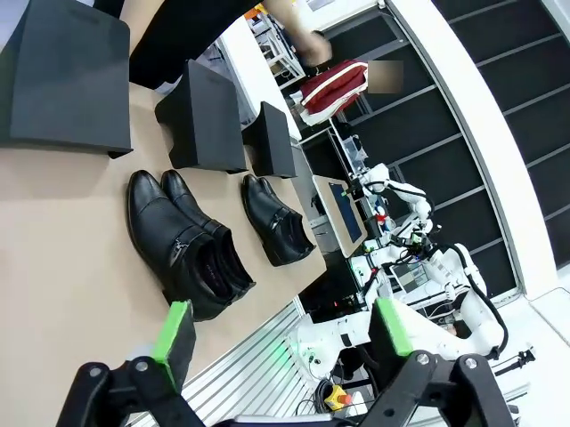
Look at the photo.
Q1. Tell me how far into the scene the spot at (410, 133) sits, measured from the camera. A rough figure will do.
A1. Approx. 429 centimetres.

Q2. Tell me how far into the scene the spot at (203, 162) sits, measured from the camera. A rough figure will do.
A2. Approx. 64 centimetres.

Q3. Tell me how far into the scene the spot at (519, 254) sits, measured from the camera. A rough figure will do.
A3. Approx. 351 centimetres.

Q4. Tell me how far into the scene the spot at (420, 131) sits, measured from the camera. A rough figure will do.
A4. Approx. 421 centimetres.

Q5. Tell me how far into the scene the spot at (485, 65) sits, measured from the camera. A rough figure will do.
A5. Approx. 344 centimetres.

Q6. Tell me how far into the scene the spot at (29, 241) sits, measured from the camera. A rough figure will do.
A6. Approx. 31 centimetres.

